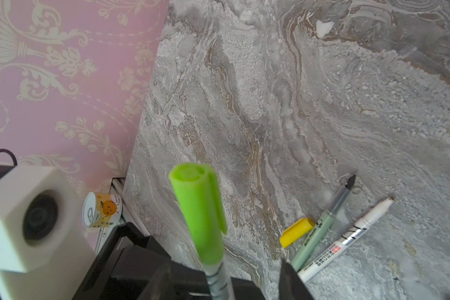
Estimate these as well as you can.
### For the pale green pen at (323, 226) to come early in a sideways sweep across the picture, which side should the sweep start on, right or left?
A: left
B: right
B

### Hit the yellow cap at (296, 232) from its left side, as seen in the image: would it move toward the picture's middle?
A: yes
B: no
B

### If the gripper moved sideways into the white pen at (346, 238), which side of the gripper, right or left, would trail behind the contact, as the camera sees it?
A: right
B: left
B

